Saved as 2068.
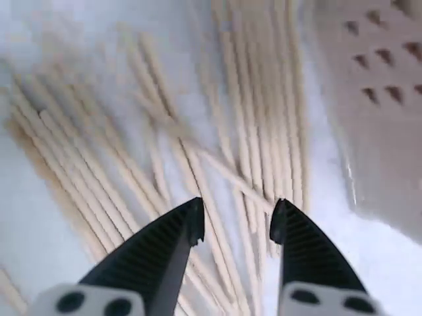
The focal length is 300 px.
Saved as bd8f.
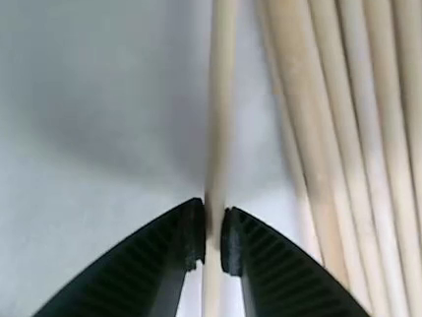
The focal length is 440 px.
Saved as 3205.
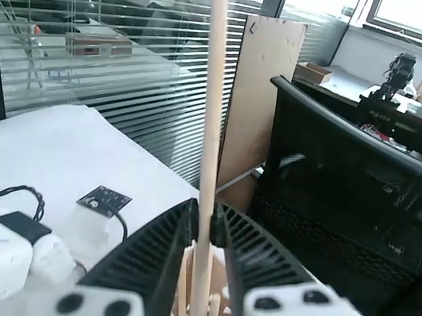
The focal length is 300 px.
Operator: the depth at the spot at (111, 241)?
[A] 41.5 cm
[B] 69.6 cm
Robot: [A] 41.5 cm
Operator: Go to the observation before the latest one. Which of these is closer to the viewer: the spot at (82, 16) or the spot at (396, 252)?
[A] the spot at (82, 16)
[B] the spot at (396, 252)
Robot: [A] the spot at (82, 16)
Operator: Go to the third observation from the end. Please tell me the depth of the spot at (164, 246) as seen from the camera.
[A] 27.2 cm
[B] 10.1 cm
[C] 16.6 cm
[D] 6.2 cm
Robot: [B] 10.1 cm
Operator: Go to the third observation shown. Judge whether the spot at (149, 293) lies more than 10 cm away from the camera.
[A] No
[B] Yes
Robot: [A] No
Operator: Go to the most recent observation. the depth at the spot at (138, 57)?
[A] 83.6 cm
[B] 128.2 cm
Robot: [A] 83.6 cm
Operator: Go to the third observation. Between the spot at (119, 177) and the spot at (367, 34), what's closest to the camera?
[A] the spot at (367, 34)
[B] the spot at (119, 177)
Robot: [B] the spot at (119, 177)
